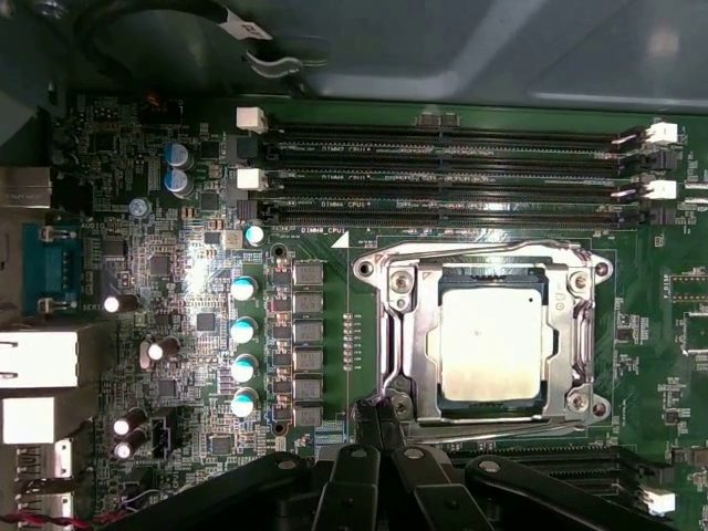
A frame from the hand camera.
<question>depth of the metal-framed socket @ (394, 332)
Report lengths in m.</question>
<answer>0.165 m</answer>
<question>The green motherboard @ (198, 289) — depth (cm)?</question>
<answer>16.3 cm</answer>
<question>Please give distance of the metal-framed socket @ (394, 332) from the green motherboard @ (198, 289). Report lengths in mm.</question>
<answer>75 mm</answer>
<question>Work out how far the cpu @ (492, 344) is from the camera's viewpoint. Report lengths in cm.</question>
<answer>16.5 cm</answer>
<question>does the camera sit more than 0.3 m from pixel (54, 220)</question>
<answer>no</answer>
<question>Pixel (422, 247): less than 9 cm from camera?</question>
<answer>no</answer>
